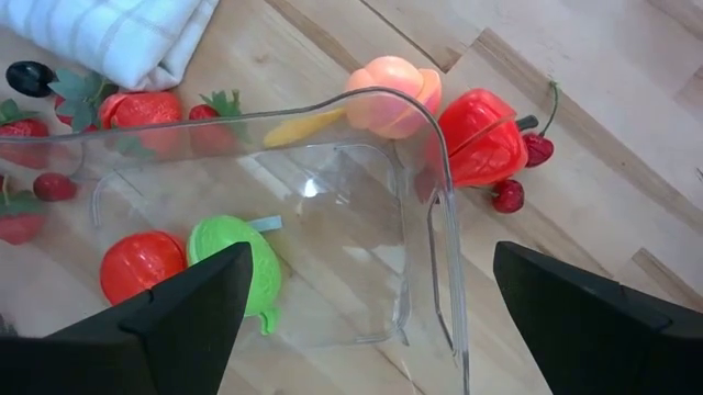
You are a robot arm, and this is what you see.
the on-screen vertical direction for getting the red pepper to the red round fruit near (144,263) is down
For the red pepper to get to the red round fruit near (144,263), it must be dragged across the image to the left.
